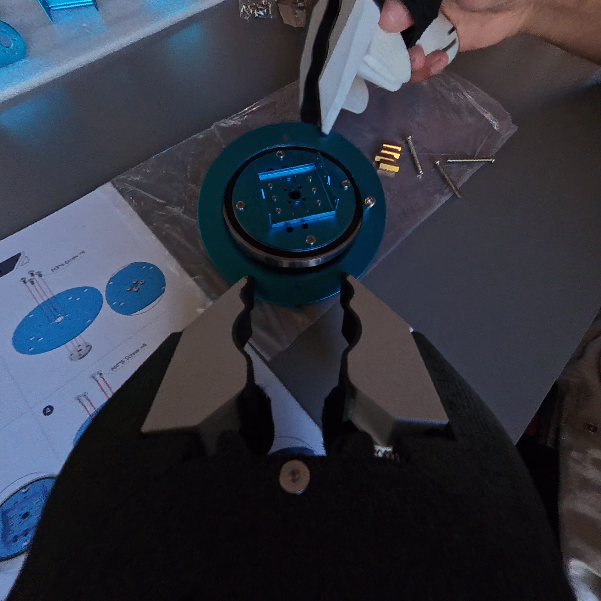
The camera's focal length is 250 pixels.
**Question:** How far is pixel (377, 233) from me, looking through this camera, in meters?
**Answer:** Approx. 0.163 m

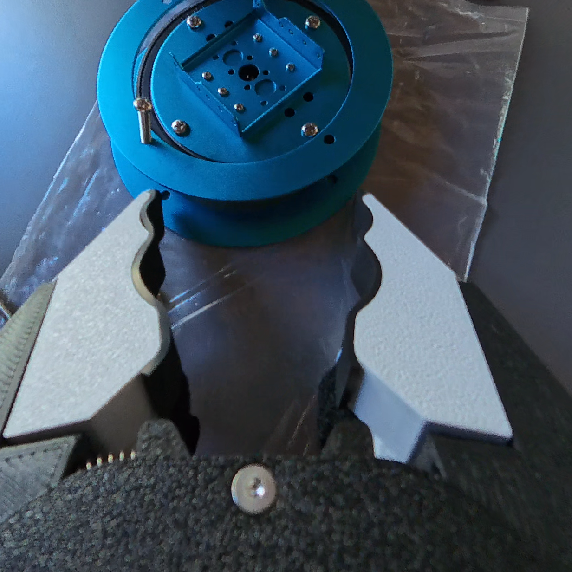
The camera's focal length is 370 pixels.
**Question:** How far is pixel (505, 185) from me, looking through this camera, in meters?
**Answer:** Approx. 0.155 m

